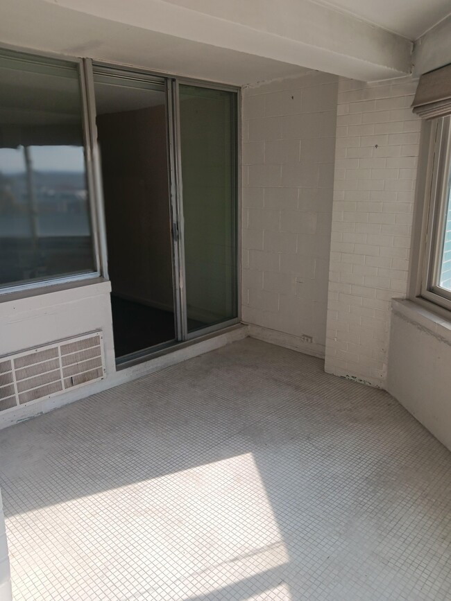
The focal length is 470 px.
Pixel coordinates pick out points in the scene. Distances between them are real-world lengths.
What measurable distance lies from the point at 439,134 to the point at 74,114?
239cm

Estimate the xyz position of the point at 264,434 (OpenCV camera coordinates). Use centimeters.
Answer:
(24, 85, 302)

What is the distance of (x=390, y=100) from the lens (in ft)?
10.3

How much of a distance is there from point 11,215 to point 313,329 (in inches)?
101

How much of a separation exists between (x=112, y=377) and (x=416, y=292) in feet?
7.64

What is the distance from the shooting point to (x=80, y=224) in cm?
336

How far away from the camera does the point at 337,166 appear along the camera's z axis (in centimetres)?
351

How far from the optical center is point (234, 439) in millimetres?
2961

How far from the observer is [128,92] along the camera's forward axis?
3939 mm

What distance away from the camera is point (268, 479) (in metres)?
2.59

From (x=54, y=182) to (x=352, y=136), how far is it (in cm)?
209

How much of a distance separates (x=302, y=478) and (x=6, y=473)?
1.64 meters

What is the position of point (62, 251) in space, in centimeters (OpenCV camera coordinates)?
(-113, -34, 329)

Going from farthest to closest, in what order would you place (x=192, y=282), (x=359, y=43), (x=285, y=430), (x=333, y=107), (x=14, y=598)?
(x=192, y=282) → (x=333, y=107) → (x=285, y=430) → (x=359, y=43) → (x=14, y=598)

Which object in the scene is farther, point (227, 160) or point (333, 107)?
point (227, 160)

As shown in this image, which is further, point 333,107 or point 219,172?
point 219,172

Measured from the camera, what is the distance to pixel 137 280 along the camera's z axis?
5809mm

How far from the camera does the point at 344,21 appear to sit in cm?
242

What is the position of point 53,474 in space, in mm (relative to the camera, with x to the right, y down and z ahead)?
(-960, 969, 2639)

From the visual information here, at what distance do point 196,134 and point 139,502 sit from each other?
9.84 feet

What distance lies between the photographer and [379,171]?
10.8ft

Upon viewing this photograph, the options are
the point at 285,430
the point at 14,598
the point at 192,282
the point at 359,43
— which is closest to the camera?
the point at 14,598

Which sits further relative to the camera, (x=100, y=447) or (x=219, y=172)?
(x=219, y=172)
